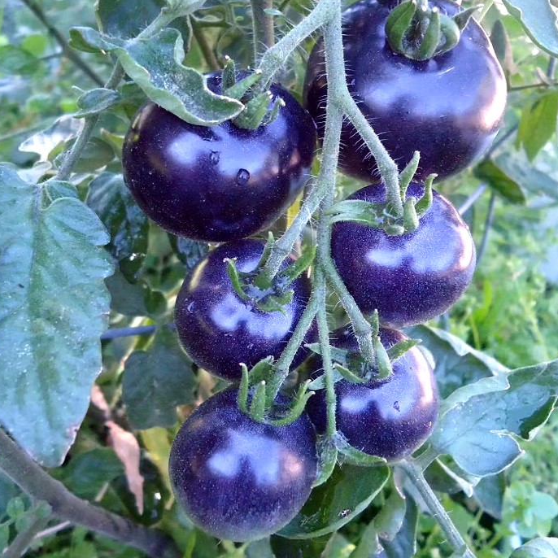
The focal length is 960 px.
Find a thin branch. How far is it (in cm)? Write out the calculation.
Location: (86, 130)
Edge pixels: (60, 179), (121, 66)
Size in the image = √((121 - 60)² + (179 - 66)²) = 128 px
Real size ≈ 3.4 cm
Depth = focal length · real size / size in the image = 960 · 3.4 / 128 = 25.5 cm
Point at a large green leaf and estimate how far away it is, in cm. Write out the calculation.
Location: (163, 75)
Edge pixels: (73, 29), (234, 115)
Size in the image = √((234 - 73)² + (115 - 29)²) = 183 px
Real size ≈ 4.2 cm
Depth = focal length · real size / size in the image = 960 · 4.2 / 183 = 22.0 cm
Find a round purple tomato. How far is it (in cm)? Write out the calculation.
Location: (413, 93)
Edge pixels: (311, 56), (499, 124)
Size in the image = √((499 - 311)² + (124 - 56)²) = 200 px
Real size ≈ 5.2 cm
Depth = focal length · real size / size in the image = 960 · 5.2 / 200 = 25.0 cm
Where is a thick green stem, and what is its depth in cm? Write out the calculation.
Location: (326, 355)
Edge pixels: (318, 271), (331, 435)
Size in the image = √((331 - 318)² + (435 - 271)²) = 165 px
Real size ≈ 4.1 cm
Depth = focal length · real size / size in the image = 960 · 4.1 / 165 = 23.9 cm
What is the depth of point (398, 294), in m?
0.24
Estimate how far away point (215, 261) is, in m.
0.25
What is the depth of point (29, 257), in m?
0.23
